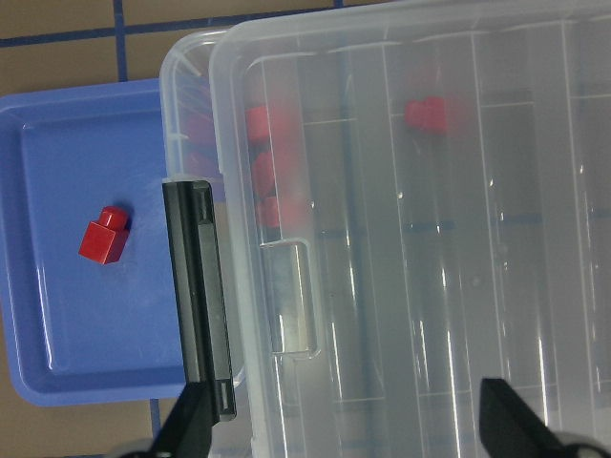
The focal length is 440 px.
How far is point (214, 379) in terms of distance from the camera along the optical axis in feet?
0.989

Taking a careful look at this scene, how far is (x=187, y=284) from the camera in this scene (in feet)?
0.981

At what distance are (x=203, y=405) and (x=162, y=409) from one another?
0.411 m

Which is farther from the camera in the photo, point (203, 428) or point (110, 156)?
point (110, 156)

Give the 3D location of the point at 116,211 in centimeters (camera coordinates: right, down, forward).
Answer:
(-20.4, -1.8, 46.6)

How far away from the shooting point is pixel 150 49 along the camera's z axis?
47.9cm

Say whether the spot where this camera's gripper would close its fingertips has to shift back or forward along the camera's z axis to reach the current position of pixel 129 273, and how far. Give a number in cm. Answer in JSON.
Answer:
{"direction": "forward", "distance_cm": 32.8}

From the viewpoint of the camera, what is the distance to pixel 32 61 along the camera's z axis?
0.483 m

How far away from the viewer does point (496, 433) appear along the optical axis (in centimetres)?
13.2

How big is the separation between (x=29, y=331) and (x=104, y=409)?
120mm

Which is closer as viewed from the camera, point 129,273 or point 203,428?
point 203,428

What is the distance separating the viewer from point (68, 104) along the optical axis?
1.506 ft

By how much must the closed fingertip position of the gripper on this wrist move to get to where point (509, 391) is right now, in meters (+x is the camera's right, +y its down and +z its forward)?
(0.048, -0.009, -0.028)

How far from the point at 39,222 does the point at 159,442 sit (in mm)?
464

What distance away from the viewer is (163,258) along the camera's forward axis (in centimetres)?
48.5

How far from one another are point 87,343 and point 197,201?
0.297 meters

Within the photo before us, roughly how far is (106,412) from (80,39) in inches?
16.39

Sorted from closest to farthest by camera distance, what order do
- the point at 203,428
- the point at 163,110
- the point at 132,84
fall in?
the point at 203,428, the point at 163,110, the point at 132,84

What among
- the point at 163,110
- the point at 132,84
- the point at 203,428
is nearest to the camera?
the point at 203,428

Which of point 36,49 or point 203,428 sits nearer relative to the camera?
point 203,428

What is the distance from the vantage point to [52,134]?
0.484 meters

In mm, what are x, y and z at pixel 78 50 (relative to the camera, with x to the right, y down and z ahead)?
(-253, -195, 481)

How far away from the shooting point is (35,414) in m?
0.502

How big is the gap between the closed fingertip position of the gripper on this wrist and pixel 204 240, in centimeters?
17.4

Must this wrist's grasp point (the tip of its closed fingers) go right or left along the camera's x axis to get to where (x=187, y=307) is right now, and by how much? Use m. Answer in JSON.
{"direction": "left", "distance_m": 0.094}

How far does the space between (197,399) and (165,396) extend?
37.8 centimetres

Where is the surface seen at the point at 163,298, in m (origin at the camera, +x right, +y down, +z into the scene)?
(-0.161, 0.077, 0.488)
